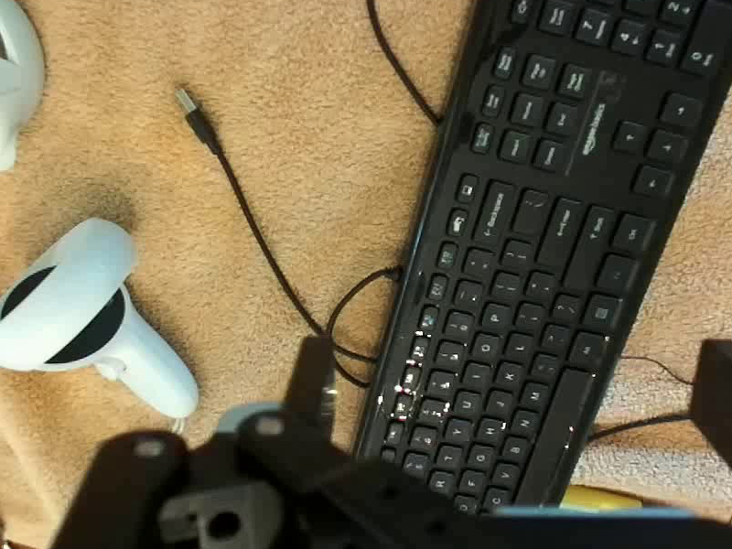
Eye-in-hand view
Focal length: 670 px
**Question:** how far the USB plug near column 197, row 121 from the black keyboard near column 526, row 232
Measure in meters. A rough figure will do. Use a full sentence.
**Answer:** The estimated distance from the black keyboard near column 526, row 232 to the USB plug near column 197, row 121 is 0.19 meters.

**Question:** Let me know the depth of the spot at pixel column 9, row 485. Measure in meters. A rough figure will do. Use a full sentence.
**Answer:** From where the picture was taken, the spot at pixel column 9, row 485 is about 0.47 meters away.

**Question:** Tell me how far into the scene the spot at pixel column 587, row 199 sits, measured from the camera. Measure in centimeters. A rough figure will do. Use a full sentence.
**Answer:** The distance from the camera to the spot at pixel column 587, row 199 is 35 centimeters.

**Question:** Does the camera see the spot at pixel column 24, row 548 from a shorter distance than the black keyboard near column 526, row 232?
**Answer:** no

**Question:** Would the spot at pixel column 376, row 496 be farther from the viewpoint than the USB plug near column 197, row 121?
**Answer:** no

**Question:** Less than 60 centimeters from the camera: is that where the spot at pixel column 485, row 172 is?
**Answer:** yes

